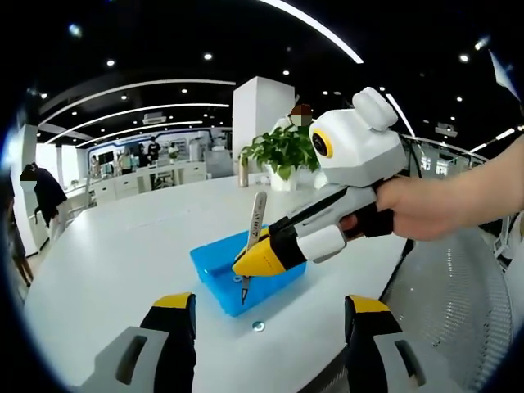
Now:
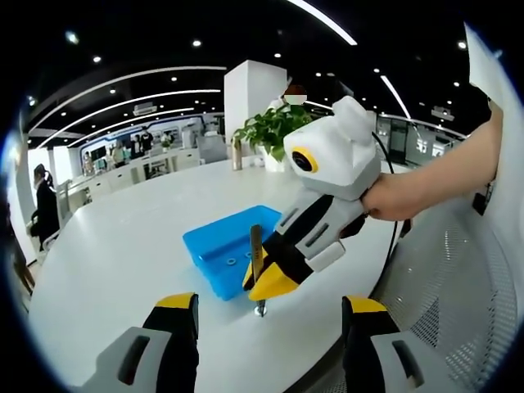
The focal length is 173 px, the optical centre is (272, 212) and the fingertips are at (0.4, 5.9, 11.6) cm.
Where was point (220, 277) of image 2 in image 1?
[227, 294]
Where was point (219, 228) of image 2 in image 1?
[225, 245]
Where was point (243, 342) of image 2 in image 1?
[248, 356]
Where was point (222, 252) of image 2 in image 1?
[228, 269]
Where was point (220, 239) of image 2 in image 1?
[227, 257]
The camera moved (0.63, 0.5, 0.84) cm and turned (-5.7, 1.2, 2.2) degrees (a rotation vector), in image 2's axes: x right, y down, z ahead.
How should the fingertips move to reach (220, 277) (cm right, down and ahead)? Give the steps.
In image 1: (227, 294)
Lens distortion: small
With the camera's turn undone = (227, 294) rotated by (5.7, -1.2, -2.2) degrees = (228, 276)
Disparity in x = 228 - 220 = 8 px, too small to triangulate
Depth by eye: about 17.9 cm
Right of the camera: about -5.8 cm
Down from the camera: about 7.3 cm
From the fingertips = (right, down, depth) - fingertips = (-5.8, 7.3, 17.9) - (0.4, 5.9, 11.6) = (-6.2, 1.4, 6.3) cm
Between the fingers? no
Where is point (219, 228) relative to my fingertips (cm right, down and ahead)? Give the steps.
In image 1: (225, 245)
Lens distortion: small
With the camera's turn undone = (225, 245) rotated by (5.7, -1.2, -2.2) degrees = (223, 229)
Disparity in x = 223 - 219 = 4 px, too small to triangulate
Depth by eye: about 28.7 cm
Right of the camera: about -9.2 cm
Down from the camera: about 2.6 cm
From the fingertips = (right, down, depth) - fingertips = (-9.2, 2.6, 28.7) - (0.4, 5.9, 11.6) = (-9.6, -3.3, 17.1) cm
Between the fingers? no
